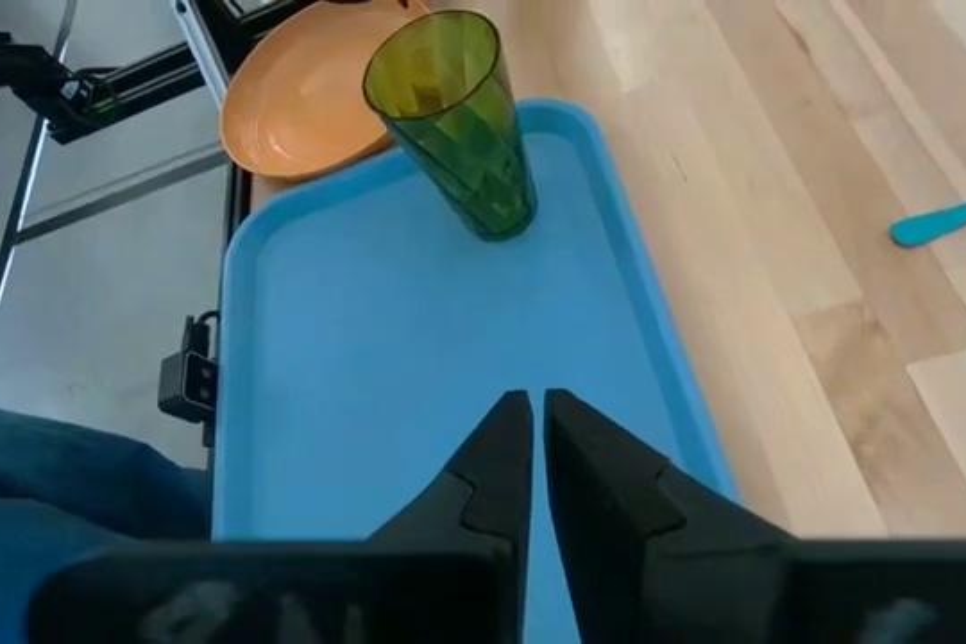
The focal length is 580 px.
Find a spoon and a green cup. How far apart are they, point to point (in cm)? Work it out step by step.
Spoon: at (922, 229), depth ≈ 37.4 cm
Green cup: at (437, 83), depth ≈ 40.0 cm
Offset in the image plane ≈ 33.4 cm
Depth offset = 40.0 - 37.4 = 2.6 cm
Distance = √(offset in the image plane² + depth offset²) = √(33.4² + 2.6²) = 33.5 cm
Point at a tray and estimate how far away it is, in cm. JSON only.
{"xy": [398, 319], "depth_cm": 47.7}
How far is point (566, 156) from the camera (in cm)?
49.1
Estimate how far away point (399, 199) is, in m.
0.532
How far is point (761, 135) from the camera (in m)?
0.443
